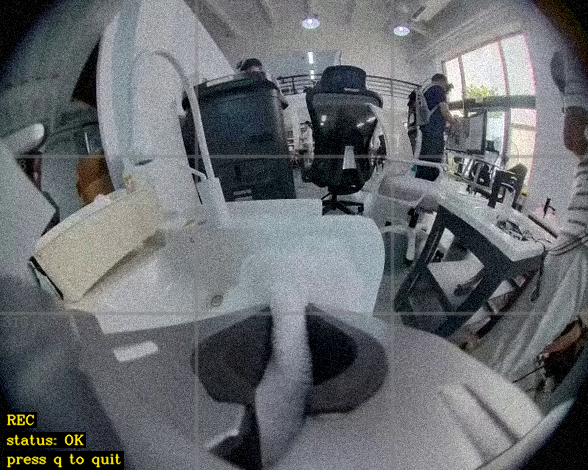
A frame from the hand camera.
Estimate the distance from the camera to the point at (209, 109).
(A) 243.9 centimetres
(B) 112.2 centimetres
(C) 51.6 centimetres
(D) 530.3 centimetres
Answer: (C)
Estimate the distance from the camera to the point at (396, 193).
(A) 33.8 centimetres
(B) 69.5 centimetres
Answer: (B)
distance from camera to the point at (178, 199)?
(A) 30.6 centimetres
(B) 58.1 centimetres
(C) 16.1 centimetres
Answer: (B)
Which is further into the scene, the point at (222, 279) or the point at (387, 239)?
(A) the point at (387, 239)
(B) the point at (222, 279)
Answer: (A)
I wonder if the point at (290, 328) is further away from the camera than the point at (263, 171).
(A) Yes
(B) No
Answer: (B)
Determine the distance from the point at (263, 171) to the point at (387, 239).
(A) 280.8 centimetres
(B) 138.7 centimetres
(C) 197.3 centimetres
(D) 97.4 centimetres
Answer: (D)
